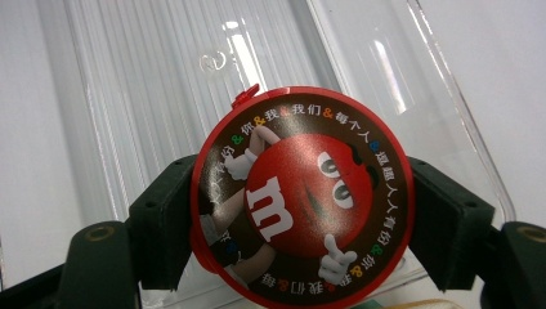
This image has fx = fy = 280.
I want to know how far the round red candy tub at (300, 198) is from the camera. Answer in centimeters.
8

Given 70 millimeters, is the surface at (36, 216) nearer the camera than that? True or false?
false

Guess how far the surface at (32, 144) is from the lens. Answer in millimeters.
156

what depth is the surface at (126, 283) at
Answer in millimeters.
49

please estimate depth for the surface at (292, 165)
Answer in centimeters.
8

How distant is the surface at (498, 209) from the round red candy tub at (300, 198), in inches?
6

